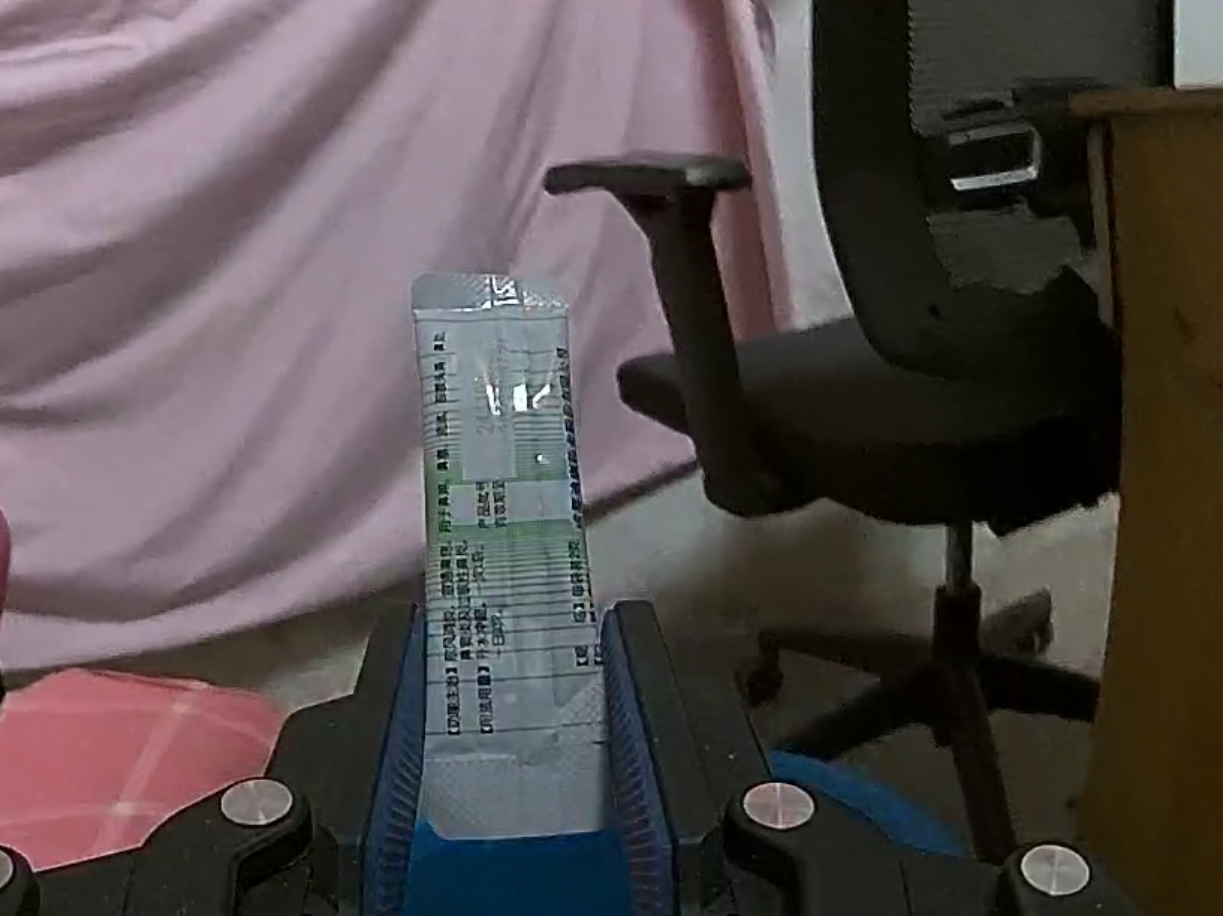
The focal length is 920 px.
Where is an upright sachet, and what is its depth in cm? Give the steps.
Location: (506, 532)
Endpoints: (426, 559), (589, 558)
Size in pixels = sqrt((589 - 426)^2 + (559 - 558)^2) = 163 px
True size ≈ 2.1 cm
Depth = focal length * true size / size in pixels = 920 * 2.1 / 163 = 11.9 cm
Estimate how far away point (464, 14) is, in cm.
107.7
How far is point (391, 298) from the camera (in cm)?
112.9
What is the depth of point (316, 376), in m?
1.134
